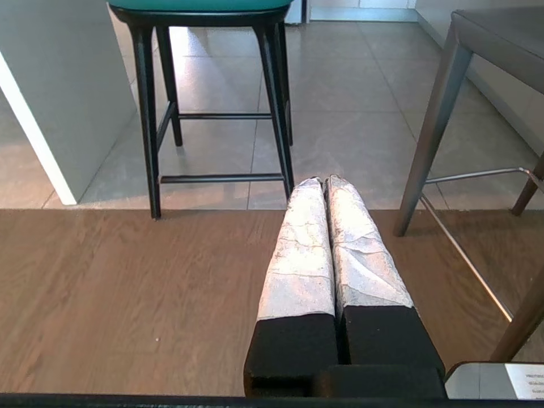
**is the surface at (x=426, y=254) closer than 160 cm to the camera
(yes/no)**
yes

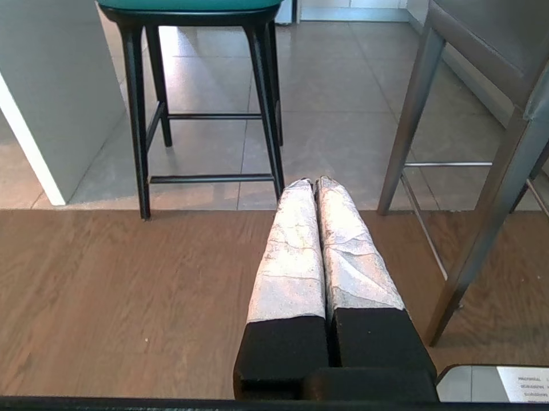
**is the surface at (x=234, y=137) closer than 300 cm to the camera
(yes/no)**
yes

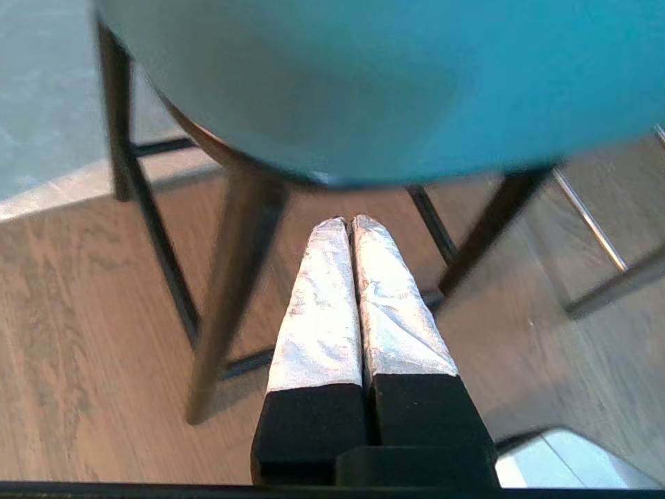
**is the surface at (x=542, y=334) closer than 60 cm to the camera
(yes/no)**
no

